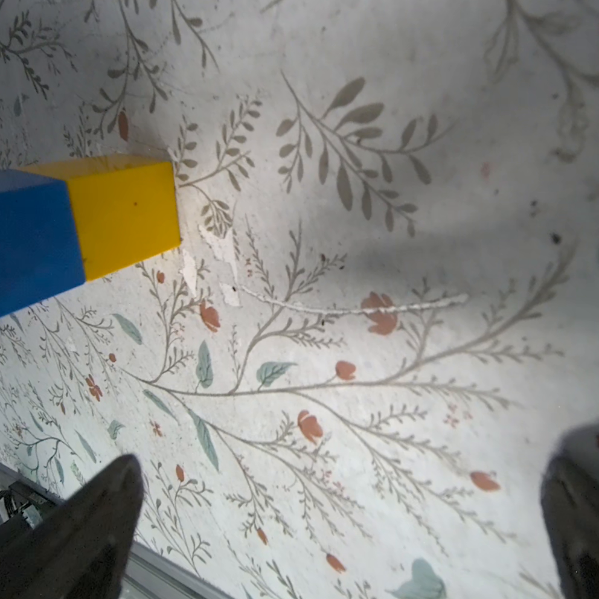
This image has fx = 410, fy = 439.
(1) How far left or right should I steer the arm to line up with the yellow block?
A) 0.078 m right
B) 0.078 m left
Solution: B)
(2) What distance along the pointing axis separates the jaws from the yellow block?
A) 0.115 m
B) 0.069 m
C) 0.191 m
D) 0.317 m
Solution: B)
(3) Do the fingers need to come up or go down in the wrist cam's view to aim at the yellow block?
A) down
B) up
Solution: B)
